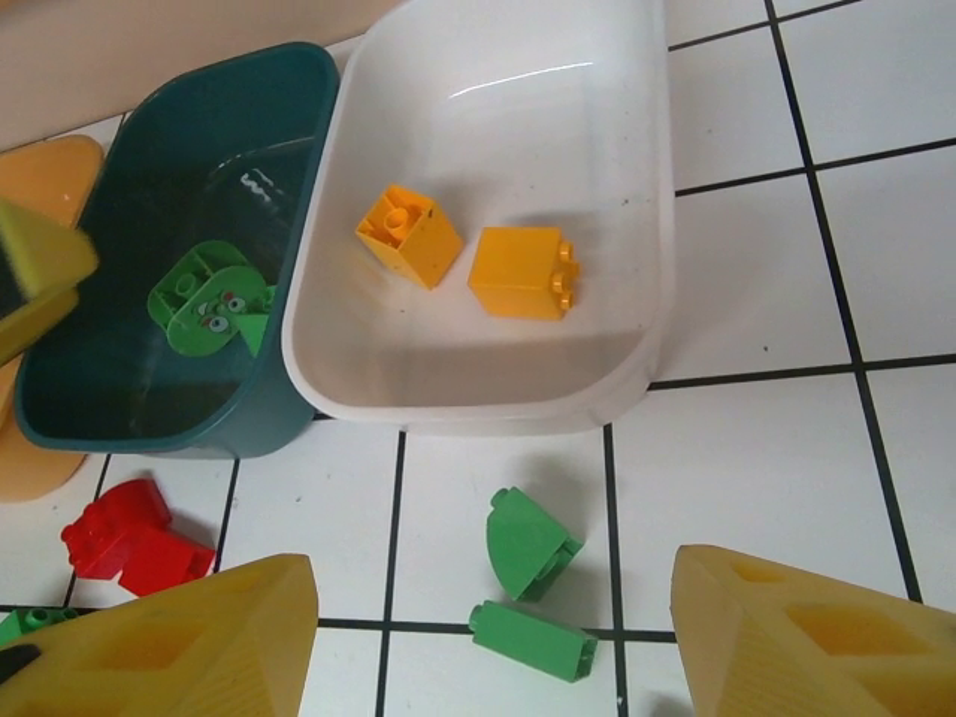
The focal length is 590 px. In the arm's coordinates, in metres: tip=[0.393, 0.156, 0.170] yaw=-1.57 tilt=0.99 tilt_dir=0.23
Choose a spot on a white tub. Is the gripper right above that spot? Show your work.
White tub: at (508, 135)
Where the gripper would land: (628, 633)
Offset right in the picture: about -0.031 m
Offset up in the picture: about 0.262 m
Picture right, in the arm's axes = (cos(yaw), sin(yaw)) = (cos(-1.57), sin(-1.57)) = (0.001, -1.000)
Picture up, in the arm's axes = (-sin(yaw), cos(yaw)) = (1.000, 0.001)
Move = offset right * picture right + offset up * picture up = -0.031 * (0.001, -1.000) + 0.262 * (1.000, 0.001) = (0.262, 0.031) m
New position = tip + move = (0.393, 0.156) + (0.262, 0.031) = (0.655, 0.187) m
Distance to move = sqrt(0.262^2 + 0.031^2) = 0.264 m
Lined up (within 0.02 m)? 0.264 >= 0.02, so no
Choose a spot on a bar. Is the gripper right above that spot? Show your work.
Bar: at (534, 641)
Where the gripper would land: (628, 633)
Offset right in the picture: about -0.029 m
Offset up in the picture: about -0.003 m
Picture right, in the arm's axes = (cos(yaw), sin(yaw)) = (cos(-1.57), sin(-1.57)) = (0.001, -1.000)
Picture up, in the arm's axes = (-sin(yaw), cos(yaw)) = (1.000, 0.001)
Move = offset right * picture right + offset up * picture up = -0.029 * (0.001, -1.000) + (-0.003) * (1.000, 0.001) = (-0.003, 0.029) m
New position = tip + move = (0.393, 0.156) + (-0.003, 0.029) = (0.390, 0.185) m
Distance to move = sqrt((-0.003)^2 + 0.029^2) = 0.029 m
Lined up (within 0.02 m)? 0.029 >= 0.02, so no
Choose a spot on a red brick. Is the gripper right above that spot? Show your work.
Red brick: at (132, 539)
Where the gripper would land: (628, 633)
Offset right in the picture: about -0.245 m
Offset up in the picture: about 0.051 m
Picture right, in the arm's axes = (cos(yaw), sin(yaw)) = (cos(-1.57), sin(-1.57)) = (0.001, -1.000)
Picture up, in the arm's axes = (-sin(yaw), cos(yaw)) = (1.000, 0.001)
Move = offset right * picture right + offset up * picture up = -0.245 * (0.001, -1.000) + 0.051 * (1.000, 0.001) = (0.051, 0.245) m
New position = tip + move = (0.393, 0.156) + (0.051, 0.245) = (0.444, 0.401) m
Distance to move = sqrt(0.051^2 + 0.245^2) = 0.250 m
Lined up (within 0.02 m)? 0.250 >= 0.02, so no
